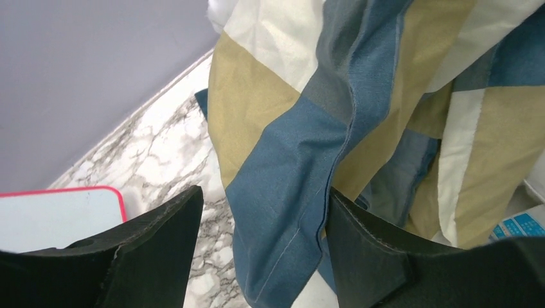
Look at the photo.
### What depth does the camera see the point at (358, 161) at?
~140 millimeters

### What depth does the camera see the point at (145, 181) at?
~456 millimeters

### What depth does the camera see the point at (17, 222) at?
~332 millimeters

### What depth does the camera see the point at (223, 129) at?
~190 millimeters

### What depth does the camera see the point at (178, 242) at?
~110 millimeters

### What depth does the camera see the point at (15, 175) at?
~488 millimeters

